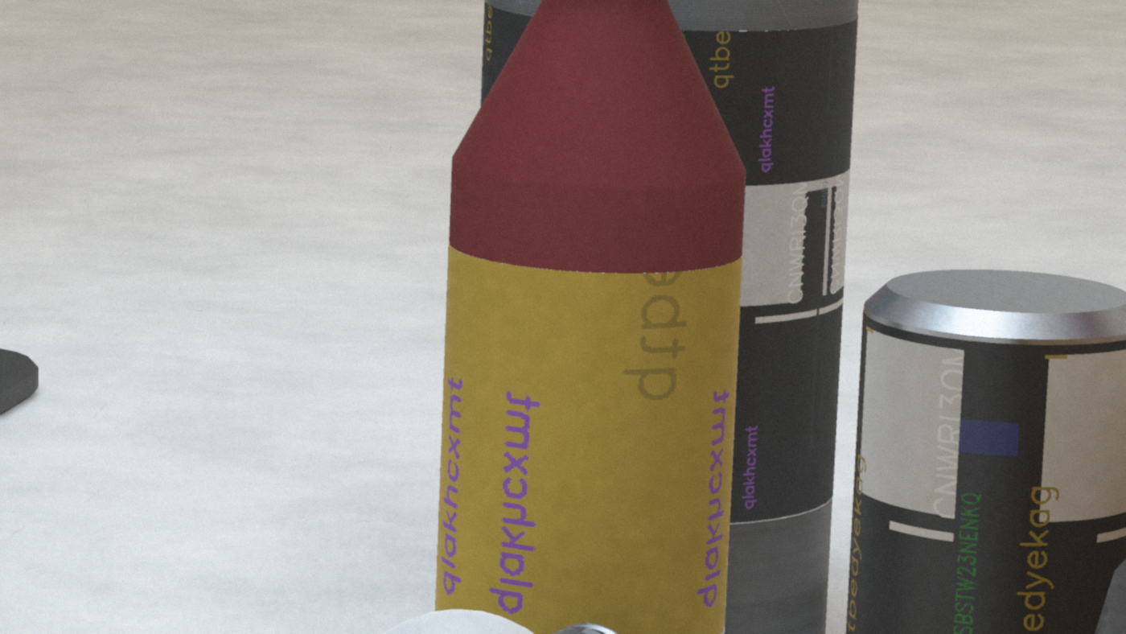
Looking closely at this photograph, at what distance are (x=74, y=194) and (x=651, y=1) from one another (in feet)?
2.58

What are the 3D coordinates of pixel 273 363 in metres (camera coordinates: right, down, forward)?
(-0.090, 0.014, 1.453)

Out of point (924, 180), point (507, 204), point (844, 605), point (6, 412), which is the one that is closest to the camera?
point (507, 204)

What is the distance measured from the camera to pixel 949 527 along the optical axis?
0.84 meters

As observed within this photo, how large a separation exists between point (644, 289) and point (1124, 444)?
172 mm

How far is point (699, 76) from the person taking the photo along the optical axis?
39.74 inches

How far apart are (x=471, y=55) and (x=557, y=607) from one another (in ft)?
4.04

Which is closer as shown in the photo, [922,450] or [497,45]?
[922,450]

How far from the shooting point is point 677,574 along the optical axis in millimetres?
1009

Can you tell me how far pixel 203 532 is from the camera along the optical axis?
1.22m

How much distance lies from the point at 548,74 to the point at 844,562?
10.32 inches

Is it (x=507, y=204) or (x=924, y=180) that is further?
(x=924, y=180)

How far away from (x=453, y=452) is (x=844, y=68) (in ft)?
0.46

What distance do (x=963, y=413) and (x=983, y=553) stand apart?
0.03 metres

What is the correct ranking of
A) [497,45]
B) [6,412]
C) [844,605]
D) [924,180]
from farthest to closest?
[924,180], [6,412], [844,605], [497,45]

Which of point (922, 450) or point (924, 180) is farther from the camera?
point (924, 180)

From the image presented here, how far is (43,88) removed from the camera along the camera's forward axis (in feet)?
6.71

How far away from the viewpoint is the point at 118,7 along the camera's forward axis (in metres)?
2.35

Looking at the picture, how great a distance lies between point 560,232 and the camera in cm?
98.9

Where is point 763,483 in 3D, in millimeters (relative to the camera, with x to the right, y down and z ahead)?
(47, 39, 1081)

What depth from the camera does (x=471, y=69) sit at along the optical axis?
85.26 inches

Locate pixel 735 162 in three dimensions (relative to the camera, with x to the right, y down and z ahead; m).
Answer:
(0.037, -0.033, 1.009)

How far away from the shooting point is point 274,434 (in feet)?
4.42
